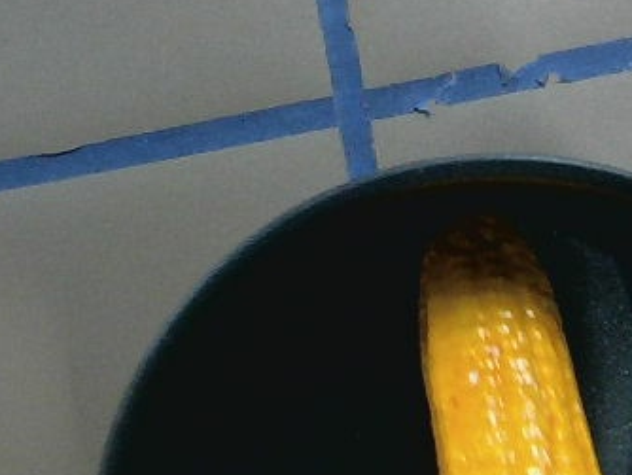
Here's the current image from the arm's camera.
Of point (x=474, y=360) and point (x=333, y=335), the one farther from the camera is point (x=333, y=335).
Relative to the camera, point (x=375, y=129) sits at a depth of twenty-seven centimetres.
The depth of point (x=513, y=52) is twenty-seven centimetres.
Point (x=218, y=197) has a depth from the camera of twenty-eight centimetres.
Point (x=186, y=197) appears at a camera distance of twenty-eight centimetres.
